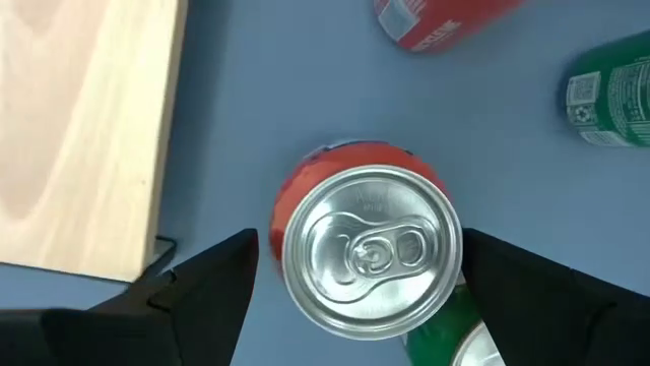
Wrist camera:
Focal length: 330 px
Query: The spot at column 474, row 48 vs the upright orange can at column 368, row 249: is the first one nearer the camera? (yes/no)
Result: no
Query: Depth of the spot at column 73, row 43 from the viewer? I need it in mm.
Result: 151
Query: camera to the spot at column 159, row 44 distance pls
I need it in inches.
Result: 6.1
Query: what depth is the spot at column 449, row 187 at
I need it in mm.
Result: 216
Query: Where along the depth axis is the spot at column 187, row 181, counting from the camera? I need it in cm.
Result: 19.7
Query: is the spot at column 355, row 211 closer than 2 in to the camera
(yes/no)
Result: no
